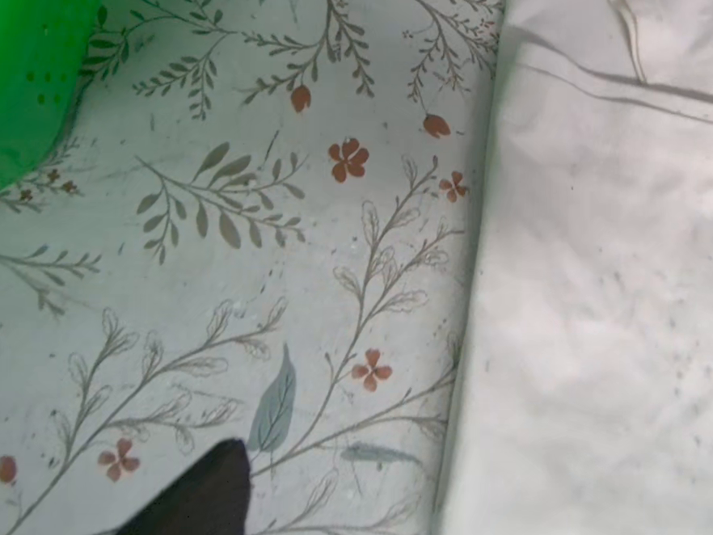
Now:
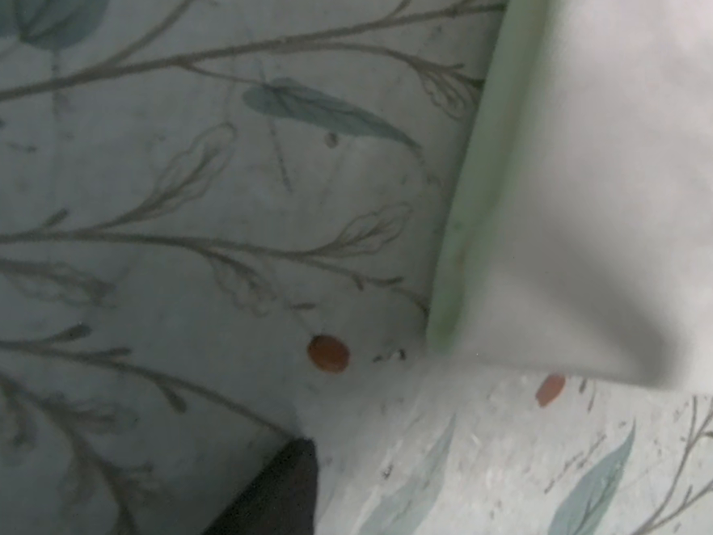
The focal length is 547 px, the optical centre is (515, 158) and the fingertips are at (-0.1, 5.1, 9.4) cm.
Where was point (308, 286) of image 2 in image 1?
out of view
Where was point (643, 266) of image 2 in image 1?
[527, 525]
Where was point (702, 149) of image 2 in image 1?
[563, 447]
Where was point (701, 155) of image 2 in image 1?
[562, 451]
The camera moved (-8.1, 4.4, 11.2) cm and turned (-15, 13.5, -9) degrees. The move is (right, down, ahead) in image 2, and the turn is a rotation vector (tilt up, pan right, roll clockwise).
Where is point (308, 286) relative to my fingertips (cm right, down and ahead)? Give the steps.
Same point in image 1: out of view, so can't triangulate
Depth: about 9.6 cm
Right of the camera = (x - centre x) * depth / focal length = (308 - 515) * 9.6 / 547 = -3.6 cm
Down from the camera = (y - centre y) * depth / focal length = (286 - 158) * 9.6 / 547 = 2.2 cm
Offset = (right, down, depth) - fingertips = (-3.6, 2.2, 9.6) - (-0.1, 5.1, 9.4) = (-3.5, -2.9, 0.2) cm
Between the fingers? no
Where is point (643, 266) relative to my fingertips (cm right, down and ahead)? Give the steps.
Same point in image 1: (527, 525)
Lens distortion: small
Corrected for the turn = (527, 525) rotated by (15, -13.5, 9) degrees = (360, 341)
Parallax in x = 360 - 643 = -283 px
Pixels from centre = 360 - 515 = -155 px
Depth = (focal length * move right - pixels from centre * move ahead) / parallax = (547 * (-8.1) - (-155) * 11.2) / (-283) = (-4430.7 - (-1736)) / (-283) = -2694.7 / (-283) = 9.5 cm
Right of the camera: about 2.2 cm
Down from the camera: about 1.7 cm
Offset = (right, down, depth) - fingertips = (2.2, 1.7, 9.5) - (-0.1, 5.1, 9.4) = (2.3, -3.4, 0.1) cm
Between the fingers? no
